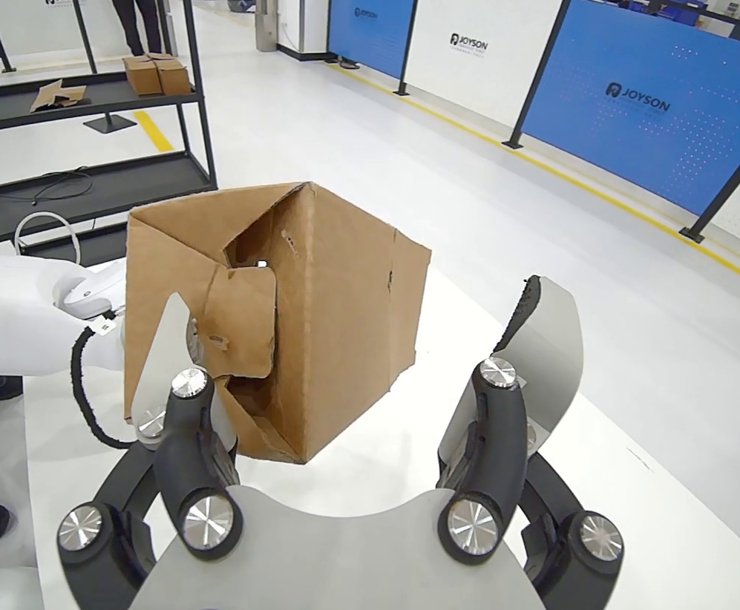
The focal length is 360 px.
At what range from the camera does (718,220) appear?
2.066 meters

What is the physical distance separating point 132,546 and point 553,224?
7.493ft

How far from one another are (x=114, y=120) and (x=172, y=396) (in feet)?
10.249

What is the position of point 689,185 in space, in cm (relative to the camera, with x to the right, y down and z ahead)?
(192.7, -71.0, 210.1)

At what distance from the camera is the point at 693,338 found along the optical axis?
1.547 m

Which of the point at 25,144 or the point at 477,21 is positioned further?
the point at 477,21

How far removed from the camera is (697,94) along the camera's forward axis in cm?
188.1

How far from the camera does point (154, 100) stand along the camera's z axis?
40.90 inches

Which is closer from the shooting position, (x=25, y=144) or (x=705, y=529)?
(x=705, y=529)

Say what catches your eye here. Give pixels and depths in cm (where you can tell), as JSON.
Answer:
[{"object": "black shelf rack", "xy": [93, 94], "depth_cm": 101.2}, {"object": "carton", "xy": [332, 286]}]

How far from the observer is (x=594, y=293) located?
1666 millimetres

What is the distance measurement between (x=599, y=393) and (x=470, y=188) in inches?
55.25

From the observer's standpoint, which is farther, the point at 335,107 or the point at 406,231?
the point at 335,107

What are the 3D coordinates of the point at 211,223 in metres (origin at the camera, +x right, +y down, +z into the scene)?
(-0.059, -0.028, 0.124)

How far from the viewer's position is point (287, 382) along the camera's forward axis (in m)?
0.134

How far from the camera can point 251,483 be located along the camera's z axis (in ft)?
1.170

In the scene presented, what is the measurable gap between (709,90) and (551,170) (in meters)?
0.964

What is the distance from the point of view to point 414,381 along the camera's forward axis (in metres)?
0.464
